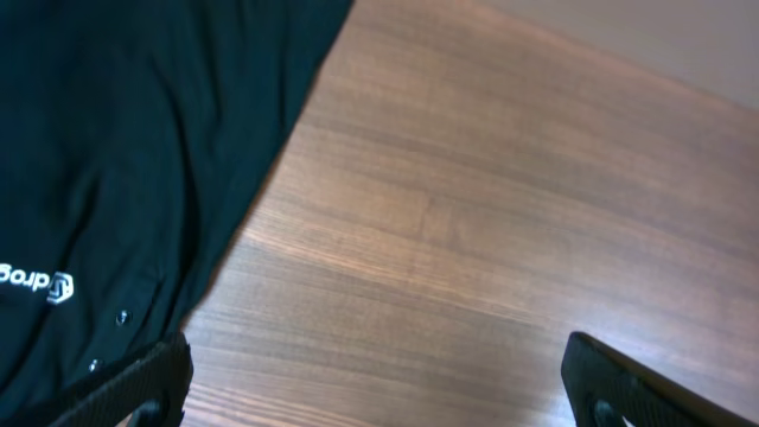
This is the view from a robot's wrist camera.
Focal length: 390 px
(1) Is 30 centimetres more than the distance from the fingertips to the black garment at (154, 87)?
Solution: No
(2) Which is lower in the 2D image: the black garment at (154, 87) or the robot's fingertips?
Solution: The robot's fingertips
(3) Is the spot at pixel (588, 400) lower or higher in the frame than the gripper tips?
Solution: Lower
